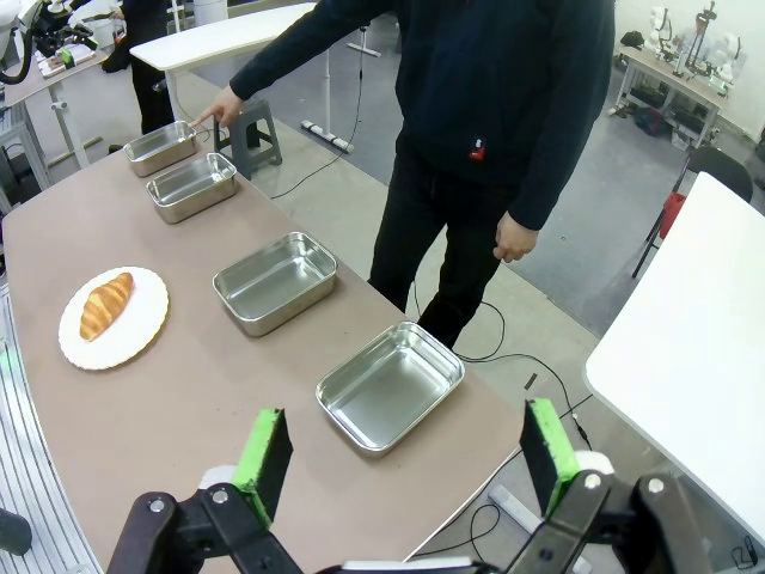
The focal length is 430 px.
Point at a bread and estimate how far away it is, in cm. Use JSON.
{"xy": [108, 299], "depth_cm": 63.8}
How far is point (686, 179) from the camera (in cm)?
270.3
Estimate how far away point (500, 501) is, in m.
1.316
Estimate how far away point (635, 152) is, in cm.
294.8
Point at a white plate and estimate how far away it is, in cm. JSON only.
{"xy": [134, 329], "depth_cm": 63.7}
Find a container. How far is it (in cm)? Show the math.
Location: (378, 395)
Endpoints: (341, 428), (438, 341)
Span in pixels = sqrt((438 - 341)^2 + (428 - 341)^2) = 130 px
Real span ≈ 18.3 cm
Distance = focal length * real span / span in pixels = 430 * 18.3 / 130 = 60.5 cm
